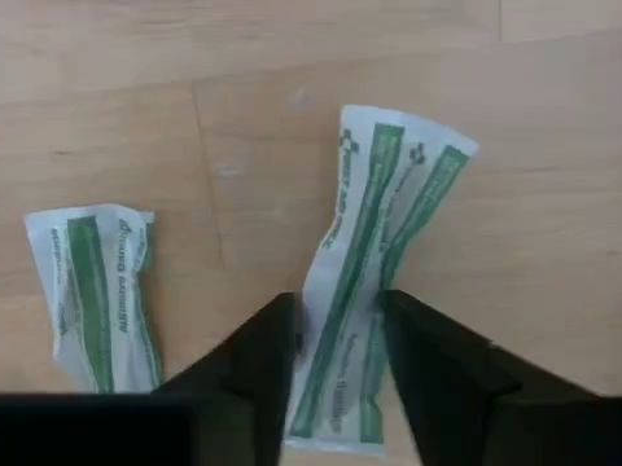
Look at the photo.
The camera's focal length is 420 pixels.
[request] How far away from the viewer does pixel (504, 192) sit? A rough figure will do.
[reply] 10 centimeters
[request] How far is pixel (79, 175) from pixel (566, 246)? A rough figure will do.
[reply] 12 centimeters
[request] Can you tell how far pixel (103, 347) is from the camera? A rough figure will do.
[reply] 10 centimeters
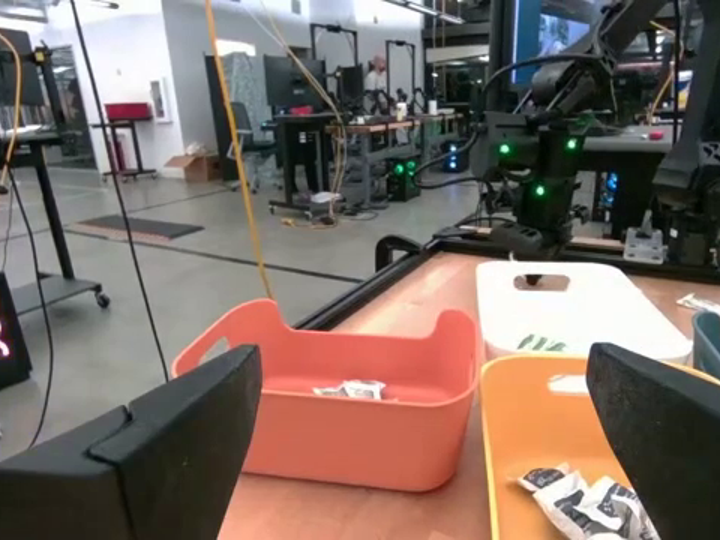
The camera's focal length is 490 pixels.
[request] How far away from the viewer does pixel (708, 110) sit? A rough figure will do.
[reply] 58 centimeters
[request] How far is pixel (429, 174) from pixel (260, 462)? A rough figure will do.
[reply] 434 centimeters
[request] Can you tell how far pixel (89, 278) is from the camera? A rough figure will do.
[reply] 282 centimeters
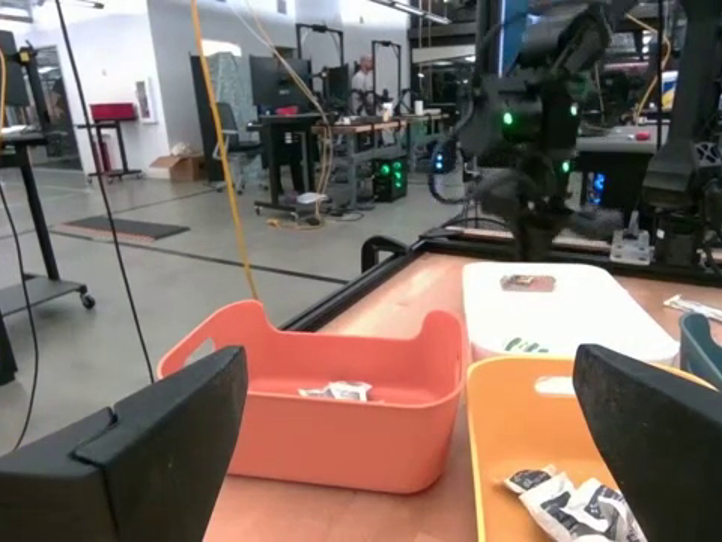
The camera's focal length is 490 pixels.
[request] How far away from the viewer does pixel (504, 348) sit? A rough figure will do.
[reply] 33 centimeters
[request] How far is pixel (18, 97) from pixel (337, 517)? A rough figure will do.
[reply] 240 centimeters
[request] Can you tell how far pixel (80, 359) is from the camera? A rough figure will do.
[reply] 193 centimeters
